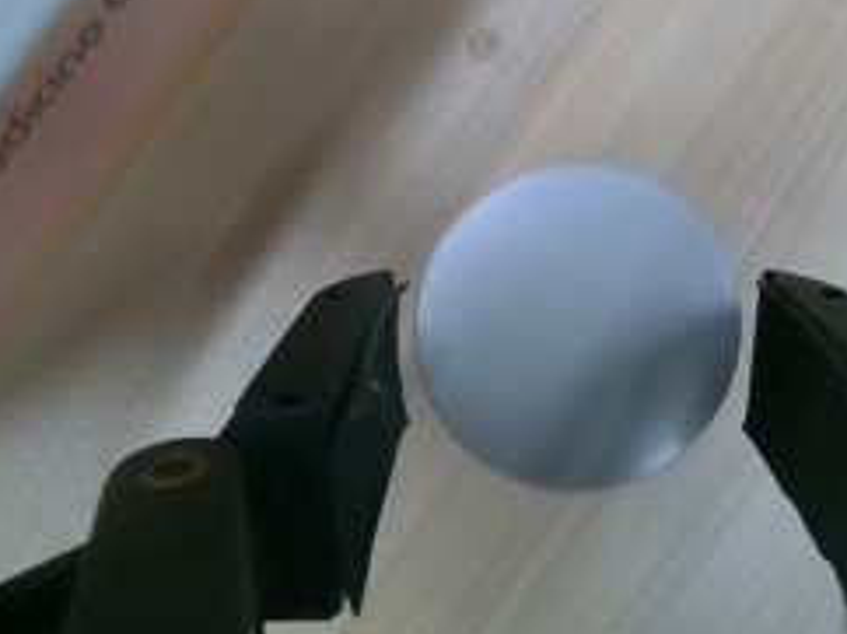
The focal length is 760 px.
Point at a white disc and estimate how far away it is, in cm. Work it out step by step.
Pixel: (579, 302)
Edge pixels: (418, 327), (740, 327)
Apparent span = 740 - 418 = 322 px
Actual span ~ 3.5 cm
Depth = focal length * actual span / apparent span = 760 * 3.5 / 322 = 8.3 cm
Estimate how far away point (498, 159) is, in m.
0.144
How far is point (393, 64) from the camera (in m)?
0.141
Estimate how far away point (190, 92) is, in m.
0.137
